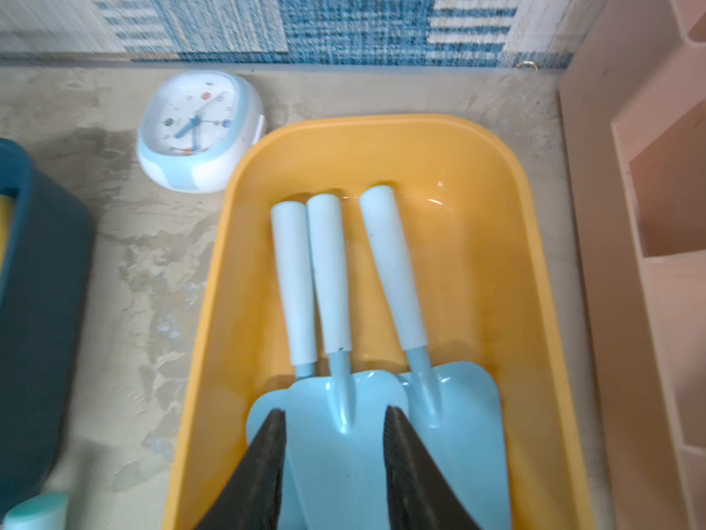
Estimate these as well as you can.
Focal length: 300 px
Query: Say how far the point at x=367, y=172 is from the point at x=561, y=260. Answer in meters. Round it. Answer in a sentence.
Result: The point at x=561, y=260 lies at a distance from the point at x=367, y=172 of about 0.15 m.
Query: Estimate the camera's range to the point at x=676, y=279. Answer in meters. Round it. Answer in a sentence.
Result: The z-distance from the camera to the point at x=676, y=279 is 0.17 m.
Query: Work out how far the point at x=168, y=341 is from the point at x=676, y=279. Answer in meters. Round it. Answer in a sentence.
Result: Between the point at x=168, y=341 and the point at x=676, y=279, the distance is 0.31 m.
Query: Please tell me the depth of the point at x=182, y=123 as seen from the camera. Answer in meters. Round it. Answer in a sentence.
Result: The point at x=182, y=123 lies at roughly 0.24 m from the camera.
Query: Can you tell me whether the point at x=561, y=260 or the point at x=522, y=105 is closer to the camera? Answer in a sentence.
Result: In this photo, of the point at x=561, y=260 and the point at x=522, y=105, the one closer to the camera is the point at x=561, y=260.
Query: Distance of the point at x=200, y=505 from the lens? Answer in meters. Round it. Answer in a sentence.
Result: The camera depth at the point at x=200, y=505 is 0.13 m.
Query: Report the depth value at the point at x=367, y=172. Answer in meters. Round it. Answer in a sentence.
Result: The point at x=367, y=172 appears at a camera distance of 0.21 m.
